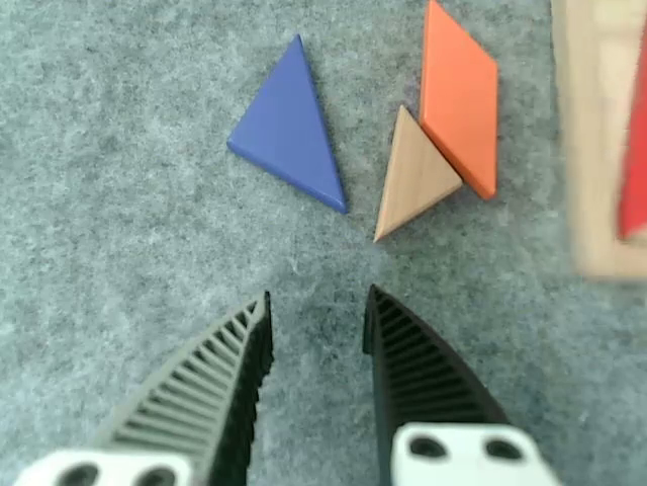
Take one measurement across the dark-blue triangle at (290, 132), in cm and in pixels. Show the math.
Actual span ≈ 3.3 cm
Opposite edges: (229, 149), (325, 123)
Apparent span = √((325 − 229)² + (149 − 123)²) = 99 px
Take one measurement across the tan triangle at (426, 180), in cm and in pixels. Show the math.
Actual span ≈ 2.4 cm
Opposite edges: (386, 173), (460, 187)
Apparent span = √((460 − 386)² + (187 − 173)²) = 75 px
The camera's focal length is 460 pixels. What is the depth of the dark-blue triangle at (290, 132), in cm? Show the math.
Distance = focal length × actual span / apparent span = 460 × 3.3 / 99 = 15.3 cm
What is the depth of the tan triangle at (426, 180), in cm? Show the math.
Distance = focal length × actual span / apparent span = 460 × 2.4 / 75 = 14.7 cm
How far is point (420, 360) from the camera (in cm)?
9.7
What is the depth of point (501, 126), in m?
0.162
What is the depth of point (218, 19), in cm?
16.7
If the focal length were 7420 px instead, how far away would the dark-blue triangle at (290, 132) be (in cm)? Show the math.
Distance = focal length × actual span / apparent span = 7420 × 3.3 / 99 = 247.3 cm
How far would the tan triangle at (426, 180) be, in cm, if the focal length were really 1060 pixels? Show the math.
Distance = focal length × actual span / apparent span = 1060 × 2.4 / 75 = 33.9 cm
